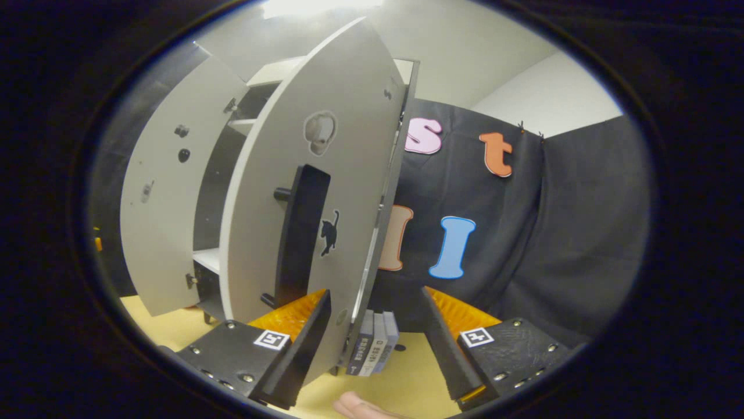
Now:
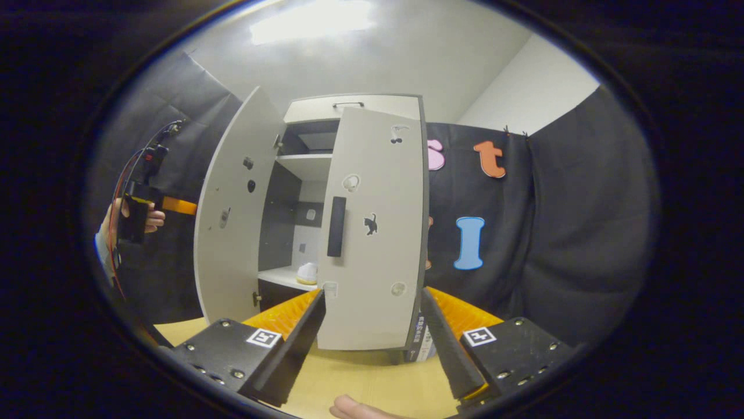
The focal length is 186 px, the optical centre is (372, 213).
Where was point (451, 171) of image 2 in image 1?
[448, 158]
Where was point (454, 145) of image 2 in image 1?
[456, 129]
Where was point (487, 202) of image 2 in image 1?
[483, 203]
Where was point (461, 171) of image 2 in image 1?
[459, 160]
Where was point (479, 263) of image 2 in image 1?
[459, 273]
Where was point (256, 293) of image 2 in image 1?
[191, 275]
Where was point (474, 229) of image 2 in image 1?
[461, 232]
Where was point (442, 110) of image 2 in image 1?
[453, 96]
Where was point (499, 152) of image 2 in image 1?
[508, 148]
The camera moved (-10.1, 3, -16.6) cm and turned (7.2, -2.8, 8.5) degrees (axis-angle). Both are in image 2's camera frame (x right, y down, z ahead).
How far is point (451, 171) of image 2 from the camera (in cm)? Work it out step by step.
Same point in image 1: (448, 158)
Lens distortion: too large to triangulate
Depth ~ 95.1 cm
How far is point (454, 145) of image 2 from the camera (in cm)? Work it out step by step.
Same point in image 1: (456, 129)
Lens distortion: too large to triangulate
Depth ~ 97.6 cm
